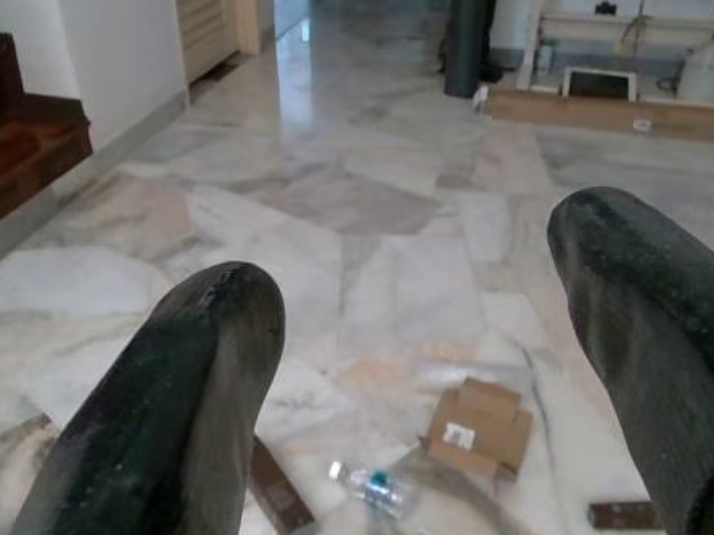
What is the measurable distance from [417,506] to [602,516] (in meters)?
0.263

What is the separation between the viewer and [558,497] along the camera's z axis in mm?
993

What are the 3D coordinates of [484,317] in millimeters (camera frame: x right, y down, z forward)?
(258, 100, 1333)

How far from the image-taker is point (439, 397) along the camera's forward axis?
45.16 inches

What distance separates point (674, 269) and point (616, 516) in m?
1.005

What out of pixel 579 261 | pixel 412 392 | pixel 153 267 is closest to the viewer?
pixel 579 261

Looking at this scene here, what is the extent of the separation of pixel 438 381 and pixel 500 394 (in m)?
0.121

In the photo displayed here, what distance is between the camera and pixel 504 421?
1.070 meters

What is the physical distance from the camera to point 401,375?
46.87 inches

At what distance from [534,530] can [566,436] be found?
0.196 metres

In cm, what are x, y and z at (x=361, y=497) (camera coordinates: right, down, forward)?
(0.6, 34.0, 97.5)

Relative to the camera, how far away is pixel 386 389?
1159mm

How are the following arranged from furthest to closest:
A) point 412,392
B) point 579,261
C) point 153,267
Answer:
1. point 153,267
2. point 412,392
3. point 579,261

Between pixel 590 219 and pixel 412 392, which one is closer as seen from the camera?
pixel 590 219

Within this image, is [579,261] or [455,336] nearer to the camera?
[579,261]

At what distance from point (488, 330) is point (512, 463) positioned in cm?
33.4

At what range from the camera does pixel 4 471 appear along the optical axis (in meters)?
0.997

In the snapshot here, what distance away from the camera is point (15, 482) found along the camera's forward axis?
981 mm

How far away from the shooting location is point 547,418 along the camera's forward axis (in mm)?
1119

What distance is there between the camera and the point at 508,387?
1176mm

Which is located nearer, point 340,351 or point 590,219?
point 590,219

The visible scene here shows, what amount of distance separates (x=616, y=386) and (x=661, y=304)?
1.8cm

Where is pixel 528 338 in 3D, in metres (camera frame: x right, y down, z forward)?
(0.332, 0.137, 1.286)
